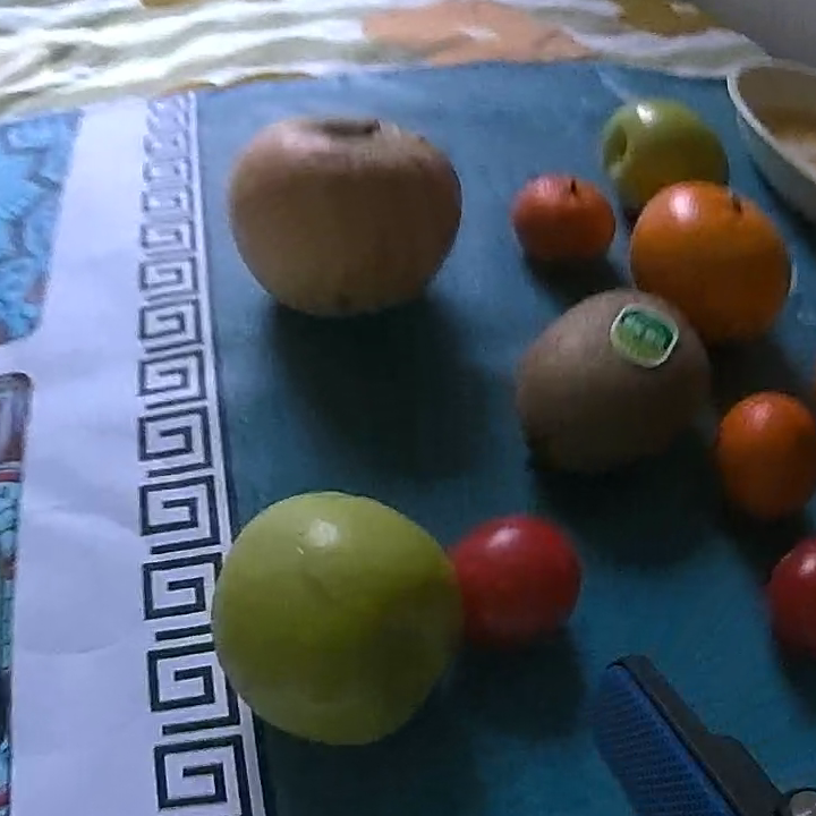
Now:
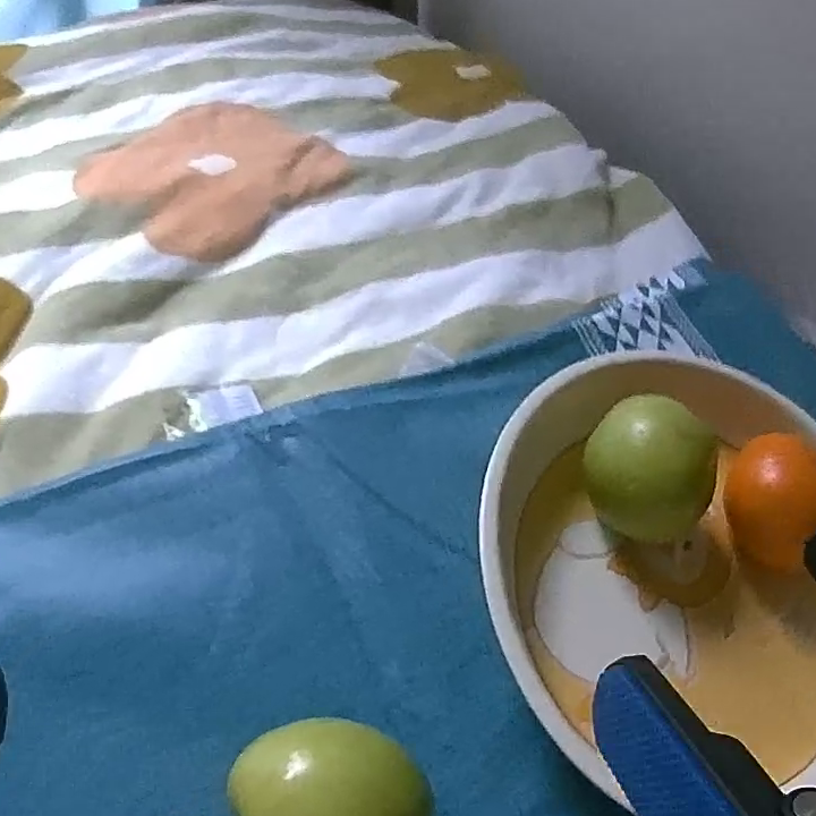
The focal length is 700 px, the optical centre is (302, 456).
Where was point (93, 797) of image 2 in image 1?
[502, 168]
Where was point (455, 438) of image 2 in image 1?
[705, 95]
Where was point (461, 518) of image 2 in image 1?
[716, 120]
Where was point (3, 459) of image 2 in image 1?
hidden
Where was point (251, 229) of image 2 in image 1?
hidden
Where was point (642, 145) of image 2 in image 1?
out of view
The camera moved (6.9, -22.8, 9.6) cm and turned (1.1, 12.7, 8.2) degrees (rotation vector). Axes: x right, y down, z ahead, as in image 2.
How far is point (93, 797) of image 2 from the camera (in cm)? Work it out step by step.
Match in image 1: (502, 168)
Lens distortion: too large to triangulate
Depth ~ 18.9 cm
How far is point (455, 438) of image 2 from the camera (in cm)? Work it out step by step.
Match in image 1: (705, 95)
Lens distortion: too large to triangulate
Depth ~ 27.6 cm
